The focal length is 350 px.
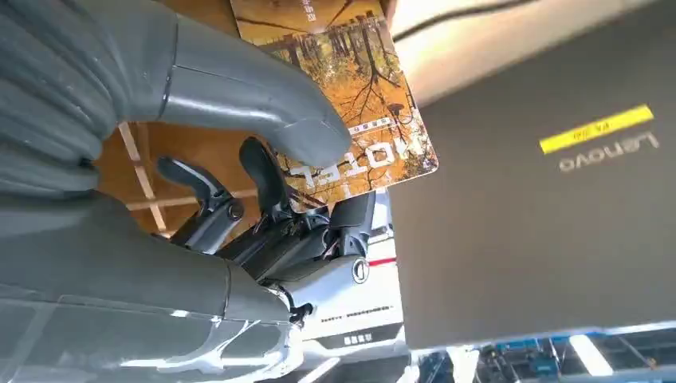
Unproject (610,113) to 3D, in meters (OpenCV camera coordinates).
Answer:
(0.211, -0.062, 0.265)

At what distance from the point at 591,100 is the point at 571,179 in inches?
2.86

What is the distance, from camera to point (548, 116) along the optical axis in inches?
11.46

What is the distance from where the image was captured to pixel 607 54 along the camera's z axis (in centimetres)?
28.6

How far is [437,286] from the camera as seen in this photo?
282mm

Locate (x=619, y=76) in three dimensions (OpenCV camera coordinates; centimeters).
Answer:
(22.5, -9.4, 27.3)

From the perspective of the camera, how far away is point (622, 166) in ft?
0.80

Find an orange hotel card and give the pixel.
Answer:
(359,80)

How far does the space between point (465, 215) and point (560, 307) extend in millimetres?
96

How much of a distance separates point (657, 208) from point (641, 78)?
10.9cm

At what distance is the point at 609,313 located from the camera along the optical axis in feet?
0.70

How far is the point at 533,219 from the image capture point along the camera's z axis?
10.36 inches

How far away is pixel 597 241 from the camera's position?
0.767 feet

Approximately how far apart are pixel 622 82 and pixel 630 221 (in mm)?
118

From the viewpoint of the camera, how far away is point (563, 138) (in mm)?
276
